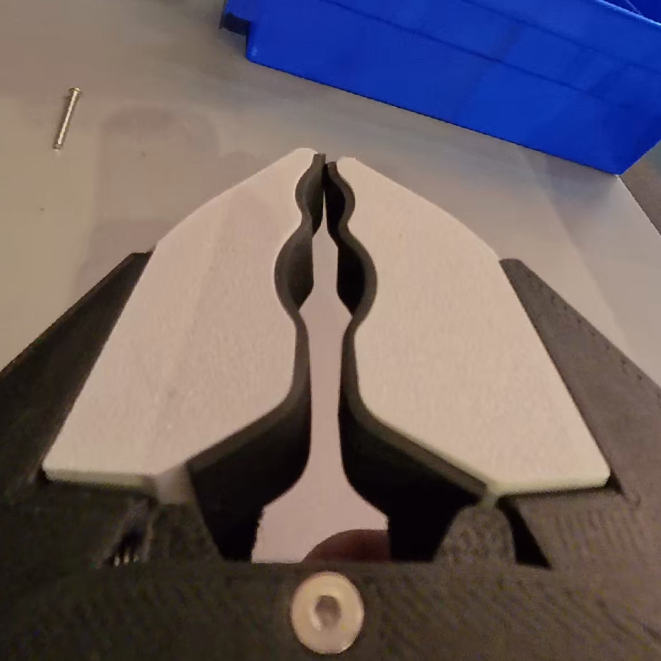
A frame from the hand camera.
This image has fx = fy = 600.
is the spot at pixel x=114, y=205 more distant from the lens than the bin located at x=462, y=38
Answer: No
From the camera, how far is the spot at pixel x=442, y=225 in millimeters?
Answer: About 101mm
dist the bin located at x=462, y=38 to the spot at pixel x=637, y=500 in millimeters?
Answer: About 278mm
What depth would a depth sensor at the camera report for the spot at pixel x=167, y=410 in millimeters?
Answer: About 75mm
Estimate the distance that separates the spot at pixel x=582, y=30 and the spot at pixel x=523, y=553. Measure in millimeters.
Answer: About 300mm
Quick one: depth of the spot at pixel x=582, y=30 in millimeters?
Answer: About 281mm
